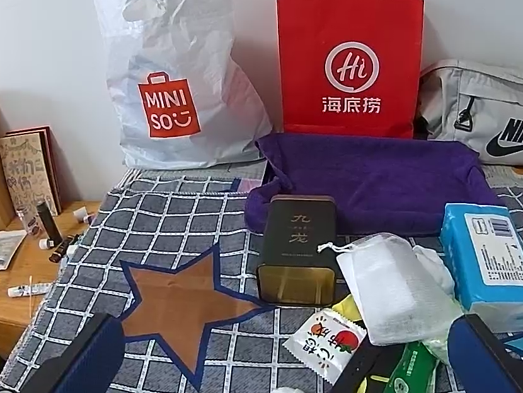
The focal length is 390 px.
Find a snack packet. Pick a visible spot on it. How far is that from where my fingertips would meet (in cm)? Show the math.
Where the fingertips would meet: at (287, 307), depth ≈ 13.1 cm
Snack packet: at (326, 346), depth ≈ 34.6 cm
Ahead = object depth − fingertip depth = 34.6 − 13.1 = 21.5 cm
Right of the fingertips ≈ 3.6 cm
Down from the fingertips ≈ 9.6 cm
Distance = √(ahead² + right² + down²) = √(21.5² + 3.6² + 9.6²) = 23.8 cm
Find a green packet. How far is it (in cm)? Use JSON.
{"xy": [411, 383], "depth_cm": 30.2}
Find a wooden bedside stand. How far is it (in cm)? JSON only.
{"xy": [7, 304], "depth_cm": 60.2}
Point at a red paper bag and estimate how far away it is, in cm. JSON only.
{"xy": [348, 58], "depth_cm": 57.2}
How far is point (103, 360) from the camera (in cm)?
9.2
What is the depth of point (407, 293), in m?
0.33
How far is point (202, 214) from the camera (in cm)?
54.1
